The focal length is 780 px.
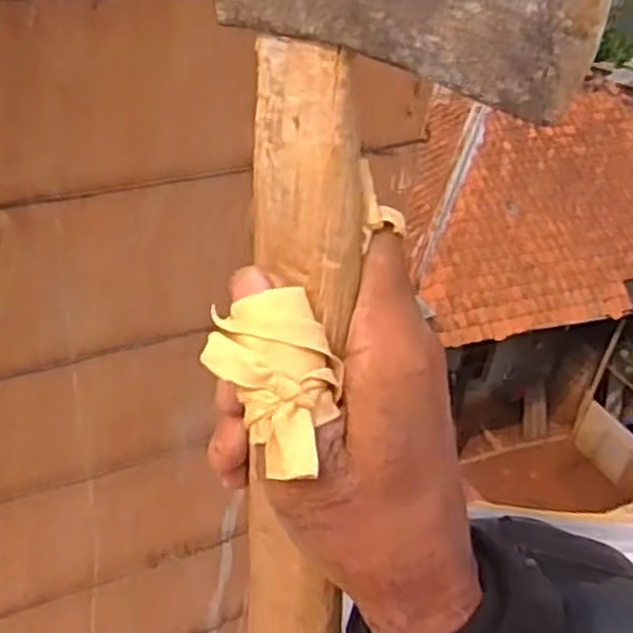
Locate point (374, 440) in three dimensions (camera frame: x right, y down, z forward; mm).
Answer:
(18, 38, 256)

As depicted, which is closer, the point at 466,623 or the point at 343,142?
the point at 343,142

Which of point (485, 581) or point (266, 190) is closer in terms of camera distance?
point (266, 190)

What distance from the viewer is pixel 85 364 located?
547 mm

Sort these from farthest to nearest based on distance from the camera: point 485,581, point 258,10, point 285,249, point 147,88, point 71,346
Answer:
point 71,346 → point 147,88 → point 485,581 → point 285,249 → point 258,10

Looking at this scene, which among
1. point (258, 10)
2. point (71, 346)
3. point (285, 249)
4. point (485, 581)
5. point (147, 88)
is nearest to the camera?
point (258, 10)

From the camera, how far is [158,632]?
2.541 feet

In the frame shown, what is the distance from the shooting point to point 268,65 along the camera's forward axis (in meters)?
0.246

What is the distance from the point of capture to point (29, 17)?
38.8cm

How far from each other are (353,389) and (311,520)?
0.042m

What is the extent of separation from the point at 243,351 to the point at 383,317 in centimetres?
4.8

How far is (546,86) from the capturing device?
21.1cm

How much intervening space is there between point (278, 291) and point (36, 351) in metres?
0.306

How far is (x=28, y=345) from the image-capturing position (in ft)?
1.659

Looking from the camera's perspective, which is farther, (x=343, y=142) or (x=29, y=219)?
(x=29, y=219)

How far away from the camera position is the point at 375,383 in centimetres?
25.7

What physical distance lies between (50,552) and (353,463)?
470mm

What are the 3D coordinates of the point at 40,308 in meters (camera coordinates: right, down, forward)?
(-0.177, -0.006, 0.495)

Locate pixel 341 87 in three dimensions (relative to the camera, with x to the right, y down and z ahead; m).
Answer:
(0.008, -0.072, 0.240)

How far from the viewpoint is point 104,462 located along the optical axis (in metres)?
0.615

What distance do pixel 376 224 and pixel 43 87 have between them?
24.2cm

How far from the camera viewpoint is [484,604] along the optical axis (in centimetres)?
27.8

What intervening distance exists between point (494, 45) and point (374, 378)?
0.355 feet
